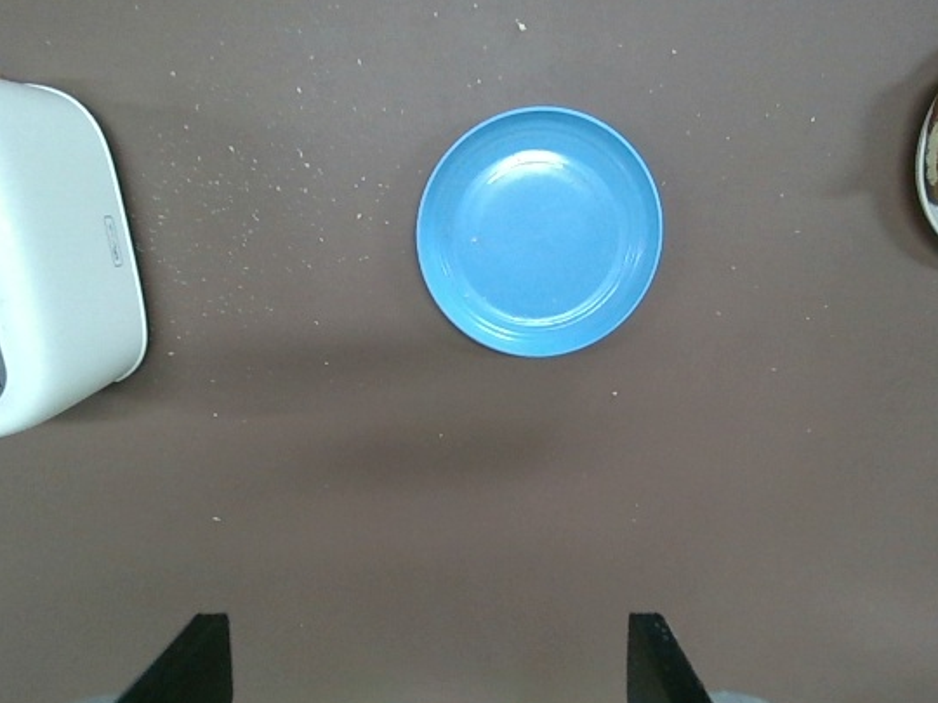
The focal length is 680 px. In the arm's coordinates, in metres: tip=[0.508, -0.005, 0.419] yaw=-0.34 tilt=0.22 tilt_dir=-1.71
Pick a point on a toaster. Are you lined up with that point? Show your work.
Toaster: at (26, 282)
Spot straight below the gripper: (438, 301)
Offset right in the picture ≈ -0.243 m
Offset up in the picture ≈ 0.048 m
Picture right, in the arm's axes = (cos(yaw), sin(yaw)) = (cos(-0.34), sin(-0.34)) = (0.943, -0.333)
Picture up, in the arm's axes = (-sin(yaw), cos(yaw)) = (0.333, 0.943)
Move = offset right × picture right + offset up × picture up = -0.243 × (0.943, -0.333) + 0.048 × (0.333, 0.943) = (-0.213, 0.126) m
Target = tip + move = (0.508, -0.005) + (-0.213, 0.126) = (0.295, 0.121) m
Distance to move = √((-0.213)² + 0.126²) = 0.247 m
Lined up (within 0.02 m)? 0.247 ≥ 0.02, so no
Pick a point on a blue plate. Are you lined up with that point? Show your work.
Blue plate: at (541, 209)
Spot straight below the gripper: (438, 301)
Offset right in the picture ≈ 0.087 m
Offset up in the picture ≈ 0.070 m
Picture right, in the arm's axes = (cos(yaw), sin(yaw)) = (cos(-0.34), sin(-0.34)) = (0.943, -0.333)
Picture up, in the arm's axes = (-sin(yaw), cos(yaw)) = (0.333, 0.943)
Move = offset right × picture right + offset up × picture up = 0.087 × (0.943, -0.333) + 0.070 × (0.333, 0.943) = (0.105, 0.037) m
Target = tip + move = (0.508, -0.005) + (0.105, 0.037) = (0.613, 0.032) m
Distance to move = √(0.105² + 0.037²) = 0.111 m
Lined up (within 0.02 m)? 0.111 ≥ 0.02, so no
